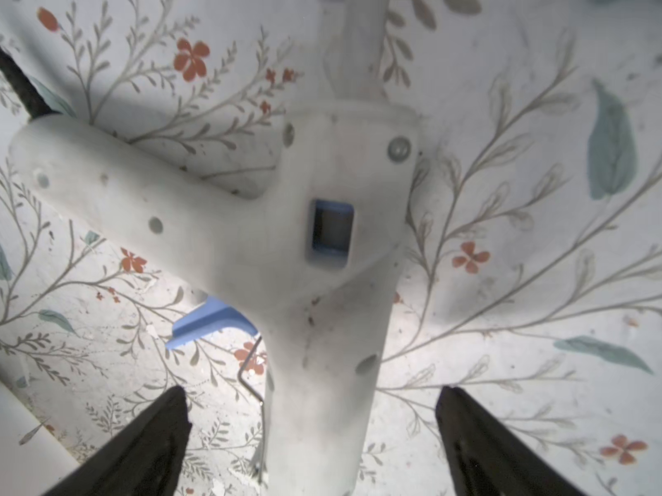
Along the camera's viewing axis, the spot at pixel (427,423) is 5 inches out.
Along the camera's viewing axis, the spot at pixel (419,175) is 4 inches out.
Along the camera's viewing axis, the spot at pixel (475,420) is 3 inches out.
